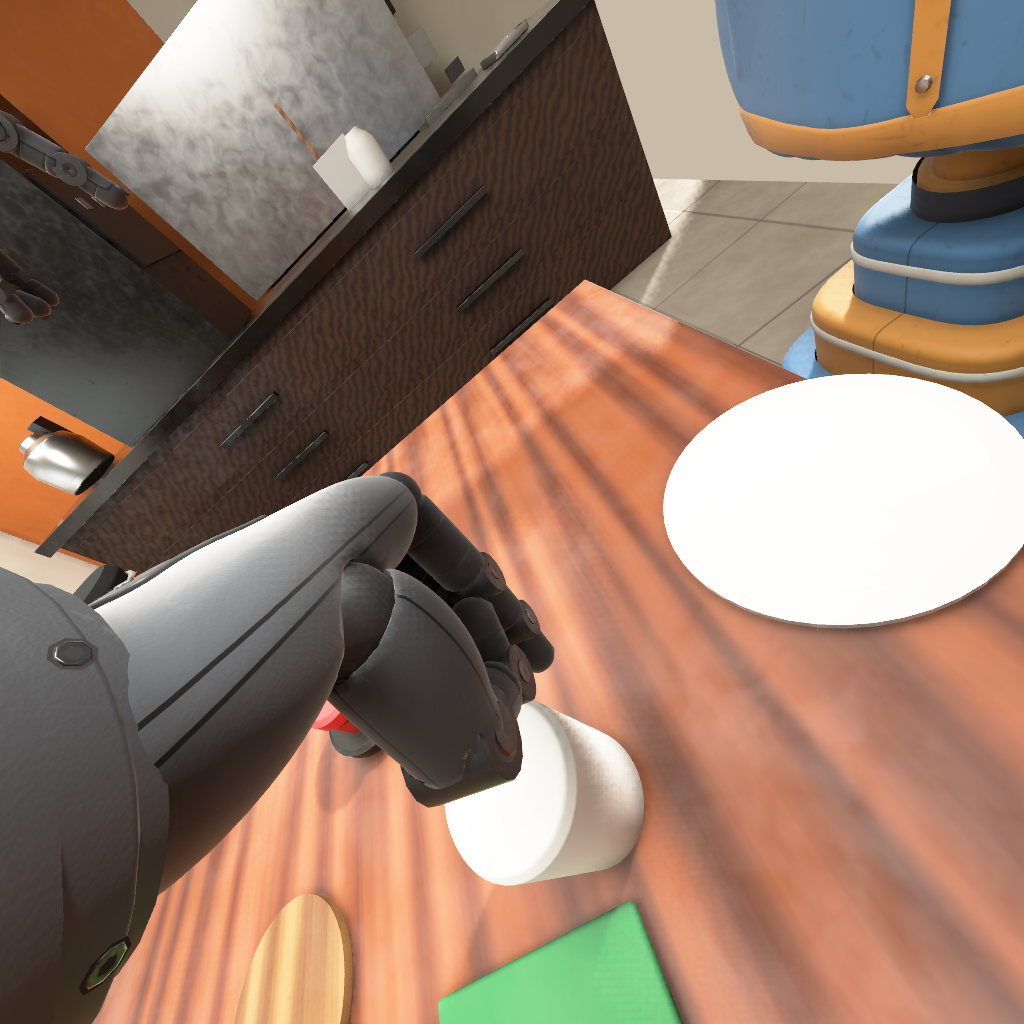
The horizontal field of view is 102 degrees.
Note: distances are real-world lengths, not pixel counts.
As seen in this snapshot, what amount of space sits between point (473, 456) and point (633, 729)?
351mm

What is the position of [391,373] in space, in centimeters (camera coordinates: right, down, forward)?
(-56.1, -64.5, 193.1)

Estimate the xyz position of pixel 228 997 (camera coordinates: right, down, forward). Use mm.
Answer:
(-212, 363, 310)

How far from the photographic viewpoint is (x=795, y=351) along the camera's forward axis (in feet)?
2.12

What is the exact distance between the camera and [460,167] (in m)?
1.55

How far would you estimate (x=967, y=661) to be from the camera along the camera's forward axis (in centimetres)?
18.6

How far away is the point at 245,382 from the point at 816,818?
84.70 inches

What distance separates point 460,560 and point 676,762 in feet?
0.60

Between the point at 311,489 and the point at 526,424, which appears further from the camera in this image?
the point at 311,489

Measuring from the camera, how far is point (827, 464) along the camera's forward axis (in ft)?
0.83

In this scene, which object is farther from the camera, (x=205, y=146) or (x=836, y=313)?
(x=205, y=146)

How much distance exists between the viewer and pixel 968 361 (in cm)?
42.0

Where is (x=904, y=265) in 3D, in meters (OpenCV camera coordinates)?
(0.418, -0.262, 0.441)

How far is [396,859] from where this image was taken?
0.957 ft

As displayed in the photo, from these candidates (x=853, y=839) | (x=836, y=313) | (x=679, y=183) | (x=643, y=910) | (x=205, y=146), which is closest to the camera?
(x=853, y=839)

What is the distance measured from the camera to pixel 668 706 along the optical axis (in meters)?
0.24

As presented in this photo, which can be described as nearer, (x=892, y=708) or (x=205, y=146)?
(x=892, y=708)

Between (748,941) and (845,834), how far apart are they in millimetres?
63

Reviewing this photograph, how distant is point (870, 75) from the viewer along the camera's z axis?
300 mm

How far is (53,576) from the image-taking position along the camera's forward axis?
2687mm

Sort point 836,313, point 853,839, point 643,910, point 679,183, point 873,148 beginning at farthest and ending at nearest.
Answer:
1. point 679,183
2. point 836,313
3. point 873,148
4. point 643,910
5. point 853,839

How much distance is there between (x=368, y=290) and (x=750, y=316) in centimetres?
144.7

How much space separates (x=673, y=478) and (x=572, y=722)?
19.4cm
